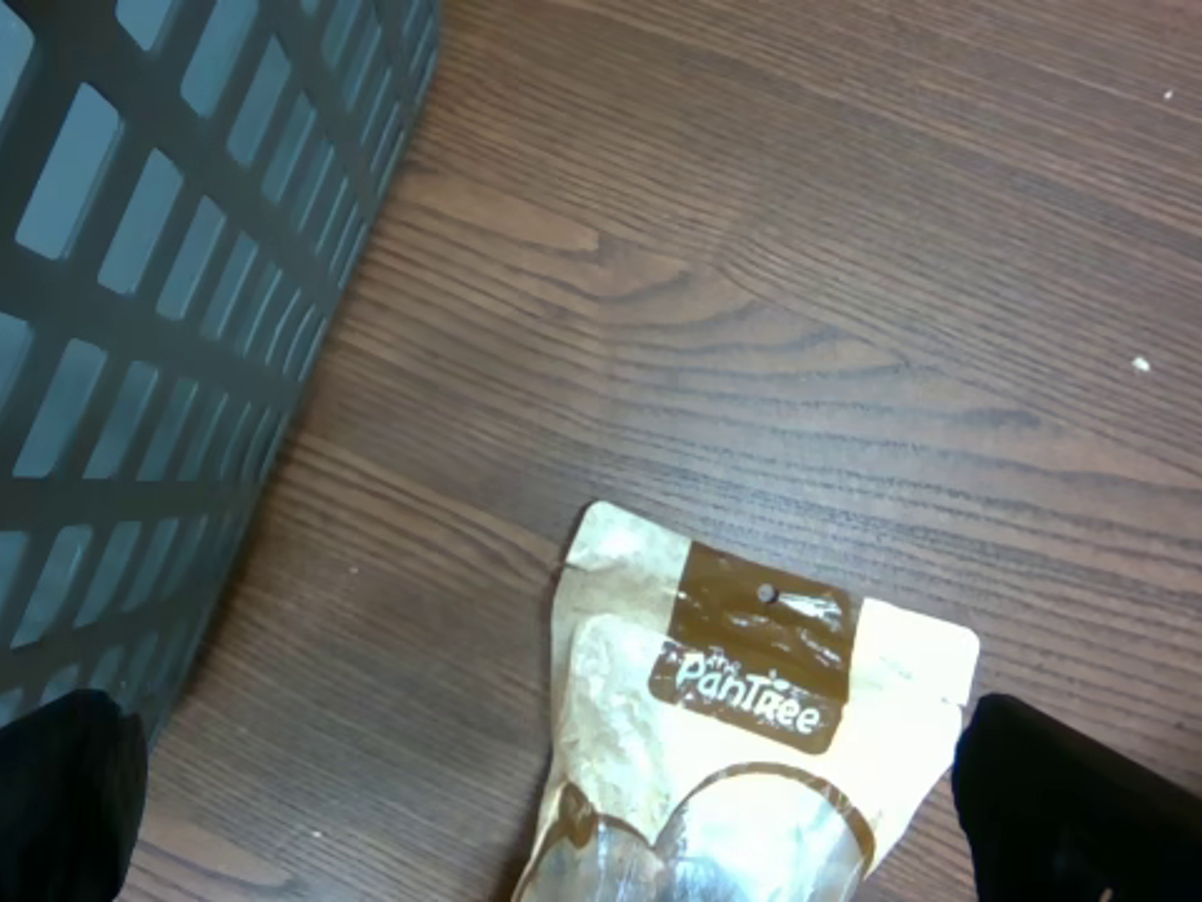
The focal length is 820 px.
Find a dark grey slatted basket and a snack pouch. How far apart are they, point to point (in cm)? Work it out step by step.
Dark grey slatted basket: at (53, 186), depth ≈ 12.3 cm
Snack pouch: at (760, 692), depth ≈ 30.0 cm
Difference in the image plane ≈ 20.5 cm
Depth difference = 30.0 − 12.3 = 17.7 cm
Total distance = √(difference in the image plane² + depth difference²) = √(20.5² + 17.7²) = 27.1 cm
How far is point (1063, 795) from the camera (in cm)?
7.3
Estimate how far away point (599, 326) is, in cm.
33.2
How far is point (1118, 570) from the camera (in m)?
0.317
